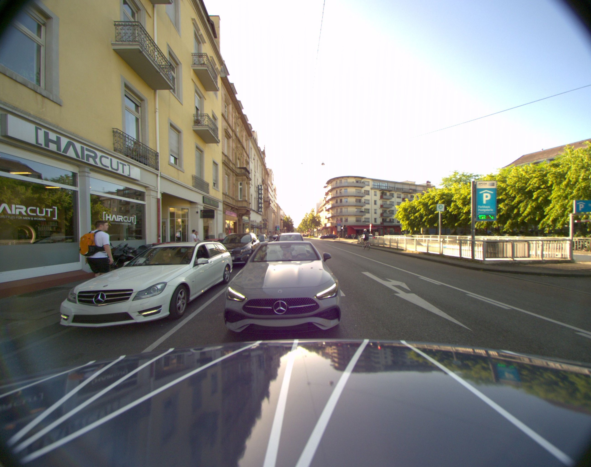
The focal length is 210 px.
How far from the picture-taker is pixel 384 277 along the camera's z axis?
7639mm

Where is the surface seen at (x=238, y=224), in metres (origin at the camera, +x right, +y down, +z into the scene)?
(-6.69, -1.32, 23.73)

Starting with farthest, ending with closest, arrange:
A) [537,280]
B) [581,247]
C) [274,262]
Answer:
[581,247] → [537,280] → [274,262]

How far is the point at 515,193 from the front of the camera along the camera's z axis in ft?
59.4

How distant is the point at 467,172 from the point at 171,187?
2040 inches

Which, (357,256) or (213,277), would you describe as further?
(357,256)

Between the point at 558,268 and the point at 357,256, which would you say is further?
the point at 357,256

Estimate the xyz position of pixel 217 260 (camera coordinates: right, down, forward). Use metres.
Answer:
(-2.35, 0.74, 6.16)

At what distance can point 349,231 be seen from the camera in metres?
61.5

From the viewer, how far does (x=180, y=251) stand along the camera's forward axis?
17.1ft

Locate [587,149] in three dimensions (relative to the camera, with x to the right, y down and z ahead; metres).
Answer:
(20.02, -5.94, 14.27)

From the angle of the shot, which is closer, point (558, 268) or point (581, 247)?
point (558, 268)

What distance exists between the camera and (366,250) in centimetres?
1868

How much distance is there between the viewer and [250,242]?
1090 centimetres

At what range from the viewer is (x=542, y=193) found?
53.6 ft

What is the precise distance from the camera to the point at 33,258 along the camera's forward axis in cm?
551

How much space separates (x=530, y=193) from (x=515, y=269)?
14.7 metres

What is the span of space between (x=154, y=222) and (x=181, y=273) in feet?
23.6

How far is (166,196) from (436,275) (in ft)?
50.4

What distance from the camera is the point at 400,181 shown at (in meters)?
68.2

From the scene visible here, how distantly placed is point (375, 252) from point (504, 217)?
13701 millimetres

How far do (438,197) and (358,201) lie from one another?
35410mm

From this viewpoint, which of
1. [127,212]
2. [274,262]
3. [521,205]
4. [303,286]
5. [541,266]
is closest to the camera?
[303,286]
